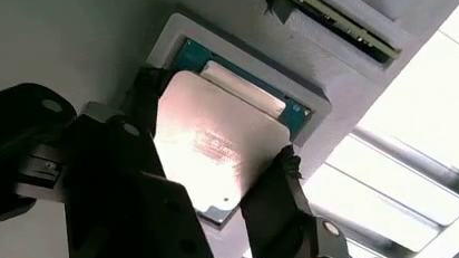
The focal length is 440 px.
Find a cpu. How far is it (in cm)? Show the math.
Pixel: (211, 140)
Opposite edges: (158, 101), (254, 180)
Apparent span = √((254 - 158)² + (180 - 101)²) = 124 px
Actual span ≈ 4.2 cm
Depth = focal length × actual span / apparent span = 440 × 4.2 / 124 = 14.9 cm
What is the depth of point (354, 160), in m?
0.169
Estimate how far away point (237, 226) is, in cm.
17.7
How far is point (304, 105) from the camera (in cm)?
13.9
